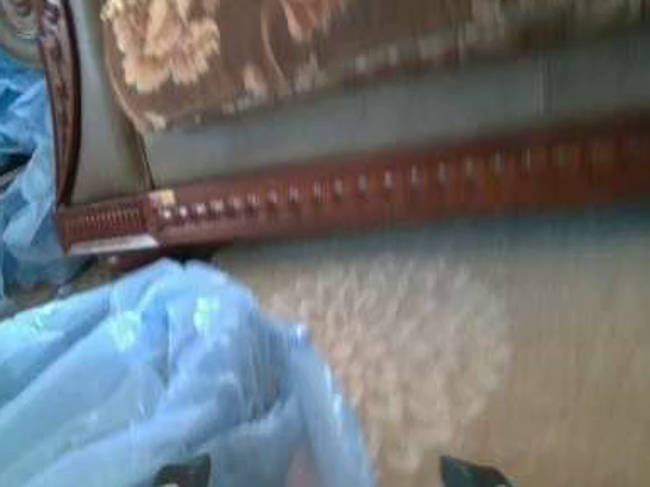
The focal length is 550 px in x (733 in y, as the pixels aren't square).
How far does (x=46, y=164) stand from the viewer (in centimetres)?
129.6

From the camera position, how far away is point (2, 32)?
38.99 inches

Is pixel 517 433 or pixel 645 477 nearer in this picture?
pixel 645 477

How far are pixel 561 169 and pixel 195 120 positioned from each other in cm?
52.6

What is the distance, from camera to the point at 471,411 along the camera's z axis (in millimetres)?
624

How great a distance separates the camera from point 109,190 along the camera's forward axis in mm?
1040

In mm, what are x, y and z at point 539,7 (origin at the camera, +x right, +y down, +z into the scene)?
(233, -192, 630)

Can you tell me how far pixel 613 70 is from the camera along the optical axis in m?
0.706

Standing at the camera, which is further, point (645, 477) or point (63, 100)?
point (63, 100)

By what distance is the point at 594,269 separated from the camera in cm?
77.3

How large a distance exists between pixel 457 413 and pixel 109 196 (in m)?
0.737

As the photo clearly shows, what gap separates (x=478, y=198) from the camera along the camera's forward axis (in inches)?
31.34

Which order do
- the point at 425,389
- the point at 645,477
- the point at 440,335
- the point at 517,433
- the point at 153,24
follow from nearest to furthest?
the point at 645,477, the point at 517,433, the point at 425,389, the point at 440,335, the point at 153,24

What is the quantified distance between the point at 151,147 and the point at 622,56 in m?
0.728

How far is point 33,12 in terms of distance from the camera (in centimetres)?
95.7

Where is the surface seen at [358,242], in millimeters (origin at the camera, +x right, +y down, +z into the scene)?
(60, 1, 1038)

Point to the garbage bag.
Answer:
(102, 404)

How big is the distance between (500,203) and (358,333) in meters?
0.241
